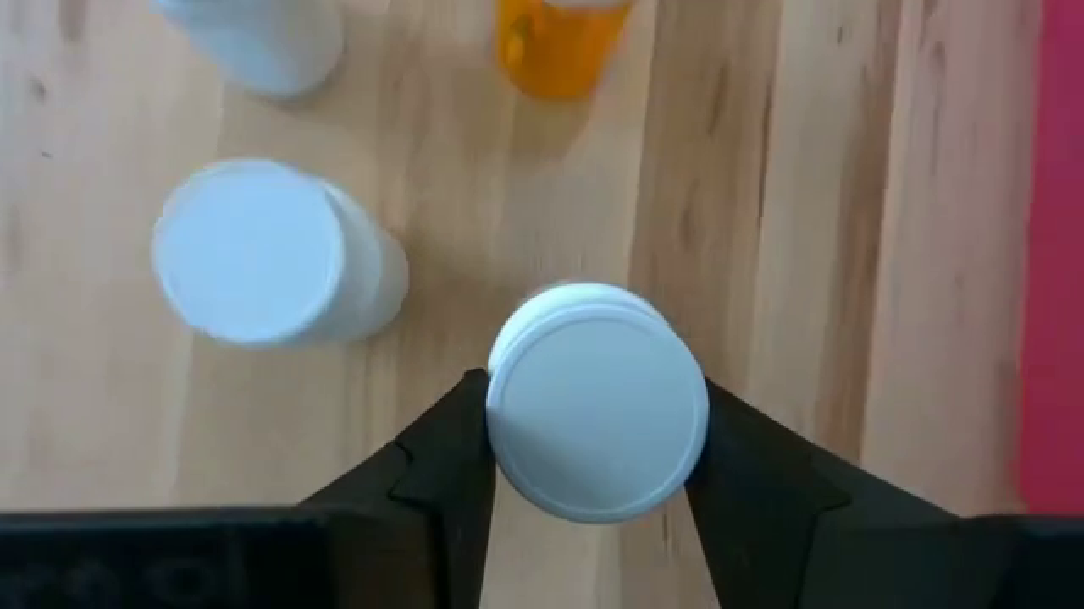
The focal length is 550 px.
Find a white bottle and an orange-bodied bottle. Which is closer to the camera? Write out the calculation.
White bottle: pixel (268, 39), depth ≈ 14.0 cm
Orange-bodied bottle: pixel (554, 32), depth ≈ 16.1 cm
Depths: 14.0 < 16.1
Answer: white bottle
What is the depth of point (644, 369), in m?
0.088
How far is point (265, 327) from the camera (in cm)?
10.3
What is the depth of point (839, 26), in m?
0.191
